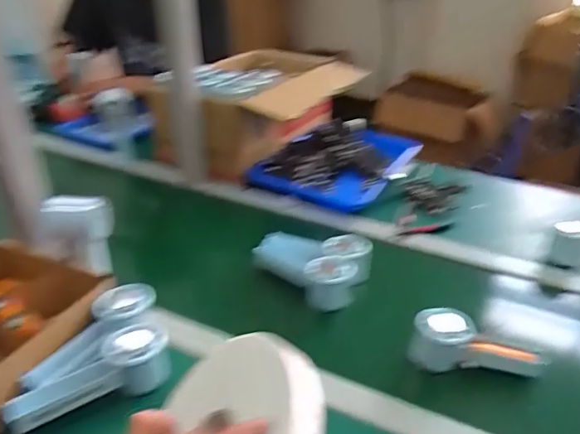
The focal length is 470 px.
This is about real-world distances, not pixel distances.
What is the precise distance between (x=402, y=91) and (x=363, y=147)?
1534 millimetres

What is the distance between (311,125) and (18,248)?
65.2 cm

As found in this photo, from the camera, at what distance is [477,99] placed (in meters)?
2.300

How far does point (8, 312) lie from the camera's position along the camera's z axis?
0.563 m

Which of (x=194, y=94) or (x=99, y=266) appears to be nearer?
(x=99, y=266)

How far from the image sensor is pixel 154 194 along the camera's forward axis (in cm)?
100.9

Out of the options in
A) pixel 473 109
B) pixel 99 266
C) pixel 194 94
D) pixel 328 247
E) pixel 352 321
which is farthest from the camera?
pixel 473 109

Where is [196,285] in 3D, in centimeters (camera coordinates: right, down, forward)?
(-20.7, 15.2, 107.2)

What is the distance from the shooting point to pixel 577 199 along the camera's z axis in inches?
36.46

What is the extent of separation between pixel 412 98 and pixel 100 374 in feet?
7.241

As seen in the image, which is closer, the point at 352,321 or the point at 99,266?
the point at 99,266

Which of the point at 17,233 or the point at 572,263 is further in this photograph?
the point at 572,263

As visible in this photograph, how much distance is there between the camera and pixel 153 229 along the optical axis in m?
1.055

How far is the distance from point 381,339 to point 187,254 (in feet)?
1.505

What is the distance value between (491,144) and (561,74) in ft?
1.358

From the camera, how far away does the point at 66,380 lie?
511 mm

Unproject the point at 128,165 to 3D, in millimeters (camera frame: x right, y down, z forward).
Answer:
(-342, -111, 1040)

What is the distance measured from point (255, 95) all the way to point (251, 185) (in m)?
0.175

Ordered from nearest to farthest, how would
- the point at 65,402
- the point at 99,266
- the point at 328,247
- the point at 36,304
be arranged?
the point at 65,402
the point at 36,304
the point at 99,266
the point at 328,247

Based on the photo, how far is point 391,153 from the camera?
1024 mm

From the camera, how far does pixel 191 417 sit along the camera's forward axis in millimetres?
322

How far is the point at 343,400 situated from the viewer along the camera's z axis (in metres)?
0.524

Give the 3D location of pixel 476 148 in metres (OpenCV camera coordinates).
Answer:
(0.896, -0.329, 2.215)
